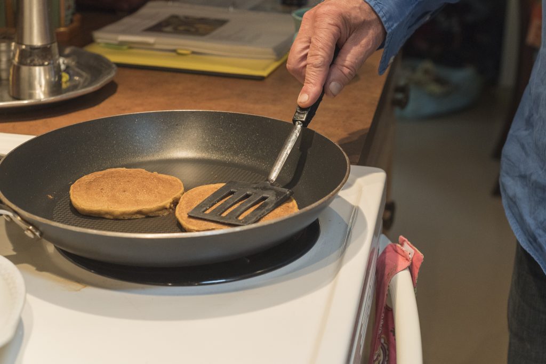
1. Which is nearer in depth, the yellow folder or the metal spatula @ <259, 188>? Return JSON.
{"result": "metal spatula"}
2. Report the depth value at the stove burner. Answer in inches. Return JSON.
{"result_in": 29.8}
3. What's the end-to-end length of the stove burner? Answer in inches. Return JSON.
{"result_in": 7.9}
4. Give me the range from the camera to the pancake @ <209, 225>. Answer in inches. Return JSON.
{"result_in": 30.9}
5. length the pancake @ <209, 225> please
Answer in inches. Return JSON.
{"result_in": 4.2}
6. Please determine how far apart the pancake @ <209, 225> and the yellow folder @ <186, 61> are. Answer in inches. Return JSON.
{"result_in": 20.4}
